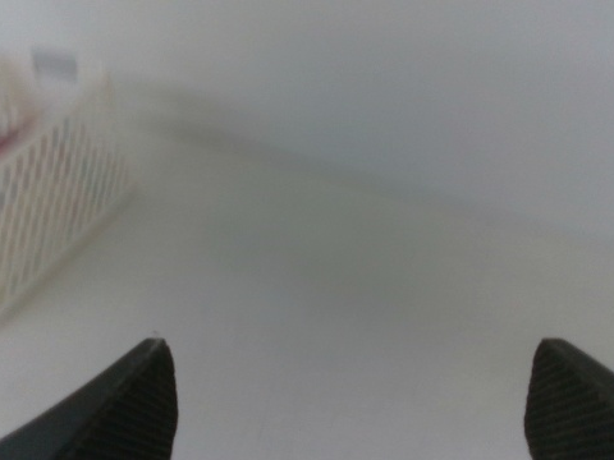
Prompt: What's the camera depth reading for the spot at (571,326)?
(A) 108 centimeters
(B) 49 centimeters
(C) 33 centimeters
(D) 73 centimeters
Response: B

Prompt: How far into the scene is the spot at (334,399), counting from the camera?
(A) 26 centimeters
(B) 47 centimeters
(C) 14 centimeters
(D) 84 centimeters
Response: B

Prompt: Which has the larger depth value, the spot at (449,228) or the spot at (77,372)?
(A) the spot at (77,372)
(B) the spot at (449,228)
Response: B

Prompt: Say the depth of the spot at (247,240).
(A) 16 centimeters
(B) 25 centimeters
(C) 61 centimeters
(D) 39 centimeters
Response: C

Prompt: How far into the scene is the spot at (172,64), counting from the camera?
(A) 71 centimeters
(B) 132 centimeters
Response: A

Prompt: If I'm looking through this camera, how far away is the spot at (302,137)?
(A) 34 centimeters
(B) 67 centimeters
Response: B

